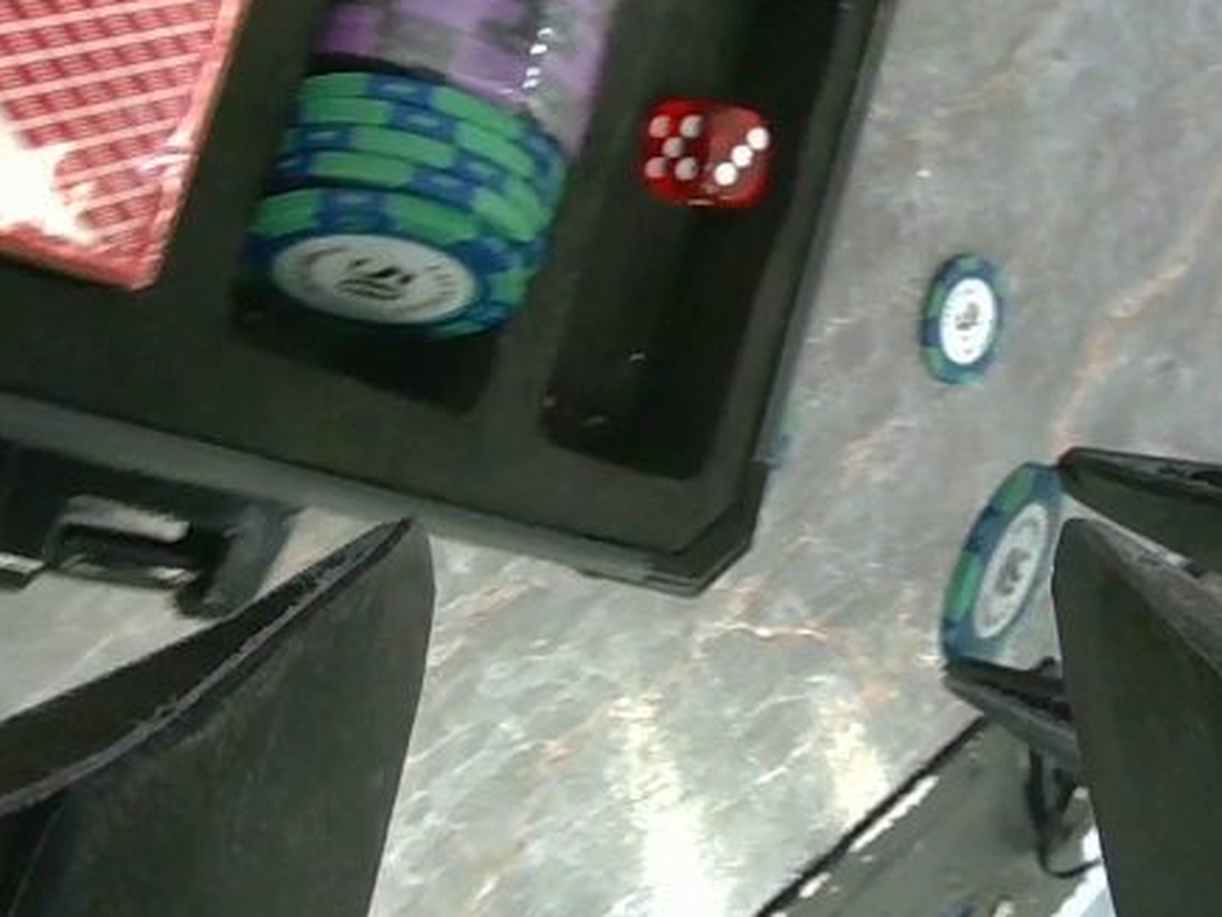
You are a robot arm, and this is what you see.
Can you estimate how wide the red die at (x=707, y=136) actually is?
0.9 in.
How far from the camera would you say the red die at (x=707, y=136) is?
8.5 in.
